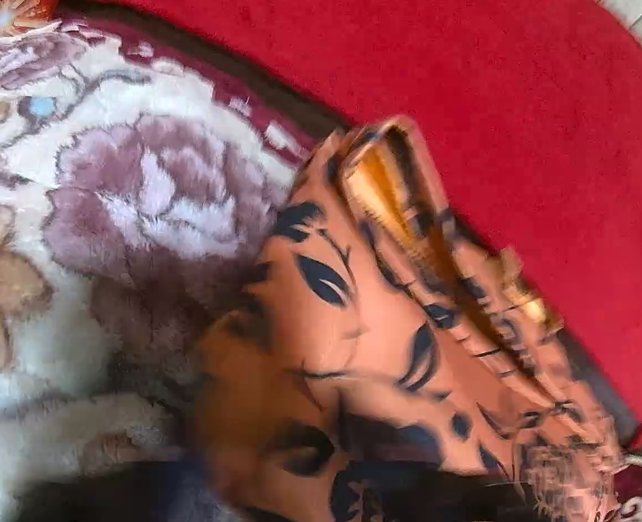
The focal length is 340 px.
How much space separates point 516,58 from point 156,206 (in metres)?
0.45

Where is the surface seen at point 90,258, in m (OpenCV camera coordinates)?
(-0.087, -0.003, 0.108)

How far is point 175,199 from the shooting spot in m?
0.15

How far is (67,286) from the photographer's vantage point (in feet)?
0.32

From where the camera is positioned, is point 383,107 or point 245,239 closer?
point 245,239

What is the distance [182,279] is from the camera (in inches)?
5.06

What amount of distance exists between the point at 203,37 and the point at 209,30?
10mm

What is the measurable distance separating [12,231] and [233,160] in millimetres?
126

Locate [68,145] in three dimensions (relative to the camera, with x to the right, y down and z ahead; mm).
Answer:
(-115, -59, 122)

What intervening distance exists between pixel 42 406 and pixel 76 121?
0.454ft

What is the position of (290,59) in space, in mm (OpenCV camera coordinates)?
(-24, -218, 321)

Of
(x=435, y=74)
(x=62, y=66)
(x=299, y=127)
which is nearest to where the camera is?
(x=62, y=66)

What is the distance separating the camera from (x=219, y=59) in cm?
28.9

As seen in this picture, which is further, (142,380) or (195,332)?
(195,332)

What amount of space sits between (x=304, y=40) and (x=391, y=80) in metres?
0.10

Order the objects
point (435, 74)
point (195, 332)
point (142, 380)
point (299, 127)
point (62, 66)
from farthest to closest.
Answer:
point (435, 74) → point (299, 127) → point (62, 66) → point (195, 332) → point (142, 380)

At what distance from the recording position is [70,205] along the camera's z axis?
0.11 metres

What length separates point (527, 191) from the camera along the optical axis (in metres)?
0.35

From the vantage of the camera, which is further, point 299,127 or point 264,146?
point 299,127

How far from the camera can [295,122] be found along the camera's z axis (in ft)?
0.90

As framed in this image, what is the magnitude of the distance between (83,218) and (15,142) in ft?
0.20

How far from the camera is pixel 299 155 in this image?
24.2 centimetres

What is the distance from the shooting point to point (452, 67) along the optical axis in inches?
12.90
